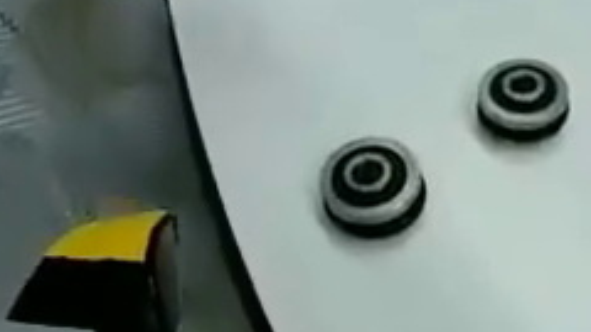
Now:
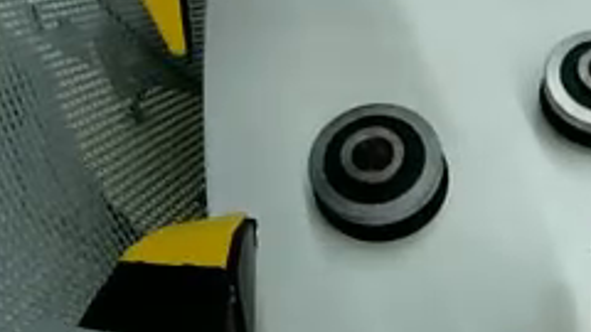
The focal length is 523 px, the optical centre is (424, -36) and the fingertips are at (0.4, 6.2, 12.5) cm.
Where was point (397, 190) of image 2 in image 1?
[389, 195]
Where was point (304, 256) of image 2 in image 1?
[323, 260]
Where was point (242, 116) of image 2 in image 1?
[246, 165]
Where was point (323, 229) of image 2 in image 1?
[333, 232]
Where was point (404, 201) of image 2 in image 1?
[396, 202]
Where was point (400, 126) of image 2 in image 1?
[384, 151]
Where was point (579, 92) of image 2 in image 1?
[506, 103]
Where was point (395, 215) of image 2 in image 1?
[390, 214]
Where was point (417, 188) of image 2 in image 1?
[404, 192]
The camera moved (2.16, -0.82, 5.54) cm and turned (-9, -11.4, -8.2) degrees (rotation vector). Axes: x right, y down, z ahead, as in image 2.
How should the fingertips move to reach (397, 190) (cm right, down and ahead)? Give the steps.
Match in image 1: (389, 195)
Lens distortion: large, but it mostly cancels out here
With the camera's turn undone = (389, 195) rotated by (9, 11.4, 8.2) degrees = (467, 103)
Shift in y = 103 − 190 = -87 px
Pixels from centre = 103 − (-36) = 139 px
Depth = (focal length × move down − pixels from centre × move ahead) / shift = (523 × (-0.82) − 139 × 5.54) / (-87) = (-428.86 − 770.06) / (-87) = -1198.92 / (-87) = 13.8 cm
Right of the camera ≈ -0.8 cm
Down from the camera ≈ 6.4 cm
From the fingertips = (right, down, depth) − fingertips = (-0.8, 6.4, 13.8) − (0.4, 6.2, 12.5) = (-1.2, 0.2, 1.3) cm
Would closing now pinch that exact spot? maybe
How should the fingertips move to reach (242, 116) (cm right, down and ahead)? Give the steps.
Match in image 1: (246, 165)
Lens distortion: too large to triangulate
Depth ≈ 18.5 cm
Right of the camera ≈ -6.9 cm
Down from the camera ≈ 5.8 cm
From the fingertips = (right, down, depth) − fingertips = (-6.9, 5.8, 18.5) − (0.4, 6.2, 12.5) = (-7.3, -0.4, 6.0) cm
Would closing now pinch that exact spot? no
